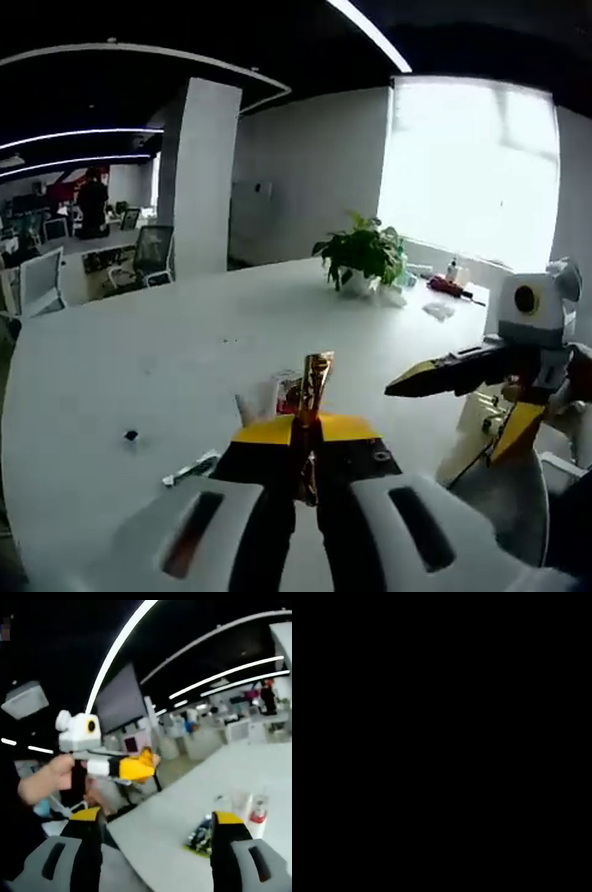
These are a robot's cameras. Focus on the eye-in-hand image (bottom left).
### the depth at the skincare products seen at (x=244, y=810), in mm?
approximately 185 millimeters

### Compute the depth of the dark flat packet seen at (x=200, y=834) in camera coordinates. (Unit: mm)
approximately 307 millimeters

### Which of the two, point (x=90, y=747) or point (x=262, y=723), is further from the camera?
point (x=262, y=723)

